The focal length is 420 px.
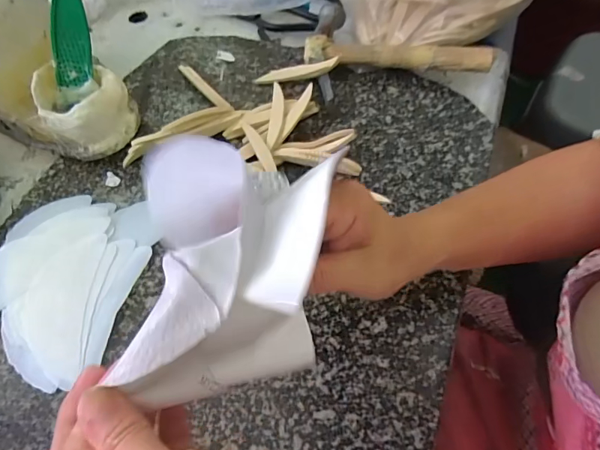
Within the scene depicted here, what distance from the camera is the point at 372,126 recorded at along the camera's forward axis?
413 millimetres

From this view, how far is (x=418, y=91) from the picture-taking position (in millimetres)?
437

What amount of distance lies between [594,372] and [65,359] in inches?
13.12

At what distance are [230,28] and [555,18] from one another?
4.060 feet

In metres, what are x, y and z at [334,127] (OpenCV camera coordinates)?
(0.033, -0.095, 0.412)

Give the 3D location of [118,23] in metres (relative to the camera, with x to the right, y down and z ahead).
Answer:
(-0.236, -0.262, 0.544)

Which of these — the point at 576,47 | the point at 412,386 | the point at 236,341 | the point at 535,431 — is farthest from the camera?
the point at 576,47

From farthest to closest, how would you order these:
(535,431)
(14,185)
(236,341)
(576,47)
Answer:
(576,47) > (14,185) > (535,431) > (236,341)

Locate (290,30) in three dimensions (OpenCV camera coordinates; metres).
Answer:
(-0.012, -0.235, 0.514)

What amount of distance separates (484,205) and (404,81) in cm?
22.0

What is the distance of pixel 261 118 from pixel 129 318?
0.701 feet

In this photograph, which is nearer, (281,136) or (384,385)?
(384,385)

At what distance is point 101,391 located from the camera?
16.2 cm

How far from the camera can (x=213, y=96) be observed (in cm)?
43.4

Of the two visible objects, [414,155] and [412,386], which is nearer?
[412,386]

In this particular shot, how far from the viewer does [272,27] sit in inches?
20.46

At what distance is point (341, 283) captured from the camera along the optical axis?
21.5 centimetres

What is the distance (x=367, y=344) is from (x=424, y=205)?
0.133 m

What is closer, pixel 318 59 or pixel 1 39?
pixel 1 39

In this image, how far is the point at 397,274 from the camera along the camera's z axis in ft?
0.737

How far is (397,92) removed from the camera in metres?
0.437

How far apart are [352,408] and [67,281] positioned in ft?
0.774

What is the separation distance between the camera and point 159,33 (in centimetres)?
53.6
